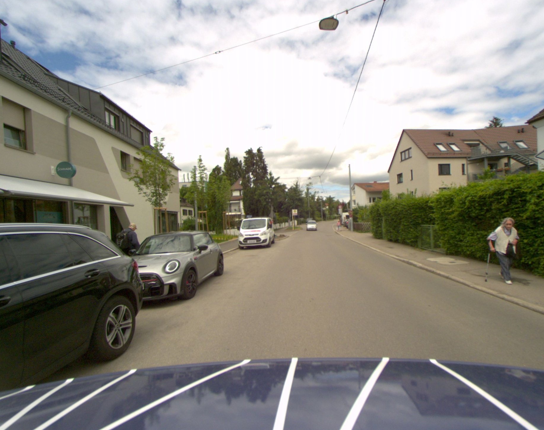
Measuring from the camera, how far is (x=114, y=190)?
16.9m

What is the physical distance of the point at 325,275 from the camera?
809cm

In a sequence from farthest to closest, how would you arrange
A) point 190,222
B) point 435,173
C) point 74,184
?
point 190,222, point 435,173, point 74,184

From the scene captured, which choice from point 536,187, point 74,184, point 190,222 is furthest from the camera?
point 190,222

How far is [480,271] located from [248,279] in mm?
6787

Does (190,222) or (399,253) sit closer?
(399,253)

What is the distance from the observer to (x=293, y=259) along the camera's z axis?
1141 cm

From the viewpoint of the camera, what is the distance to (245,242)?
53.9ft

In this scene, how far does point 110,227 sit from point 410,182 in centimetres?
3254

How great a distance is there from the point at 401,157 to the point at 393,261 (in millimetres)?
29683

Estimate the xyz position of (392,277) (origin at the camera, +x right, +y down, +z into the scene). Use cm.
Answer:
(361, 185, 763)

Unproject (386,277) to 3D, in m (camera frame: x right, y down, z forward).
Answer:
(3.46, 1.85, 7.68)

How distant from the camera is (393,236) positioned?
1581cm

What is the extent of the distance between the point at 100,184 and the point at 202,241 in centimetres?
1116

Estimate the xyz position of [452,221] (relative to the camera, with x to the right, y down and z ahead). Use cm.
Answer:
(667, 25, 932)

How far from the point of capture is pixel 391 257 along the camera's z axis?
37.4ft

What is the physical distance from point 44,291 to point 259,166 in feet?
142

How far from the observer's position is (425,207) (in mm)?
12495

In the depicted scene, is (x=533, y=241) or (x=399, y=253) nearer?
(x=533, y=241)

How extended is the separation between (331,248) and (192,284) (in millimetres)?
11265

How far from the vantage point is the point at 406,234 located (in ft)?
45.9

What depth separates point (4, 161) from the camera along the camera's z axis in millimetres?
10411
